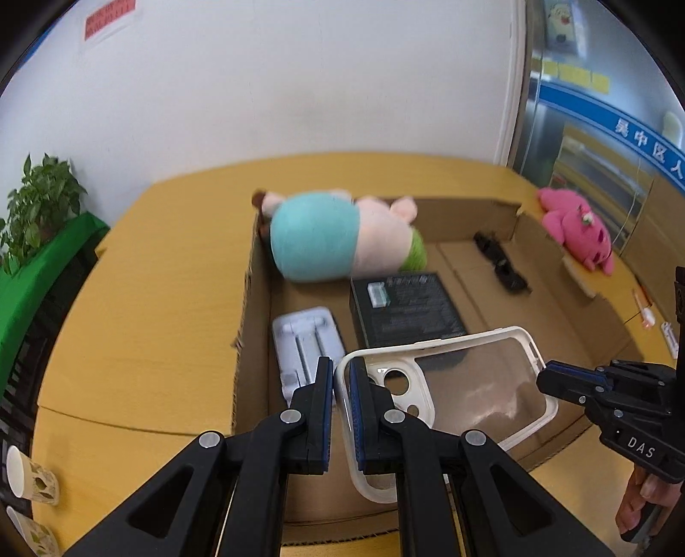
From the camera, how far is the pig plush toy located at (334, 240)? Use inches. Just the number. 10.6
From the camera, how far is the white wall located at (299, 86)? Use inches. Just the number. 23.5
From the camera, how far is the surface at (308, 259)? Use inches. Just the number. 10.8
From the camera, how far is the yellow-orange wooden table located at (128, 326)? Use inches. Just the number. 11.3
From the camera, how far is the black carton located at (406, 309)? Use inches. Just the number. 9.8
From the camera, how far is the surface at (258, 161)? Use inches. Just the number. 28.9
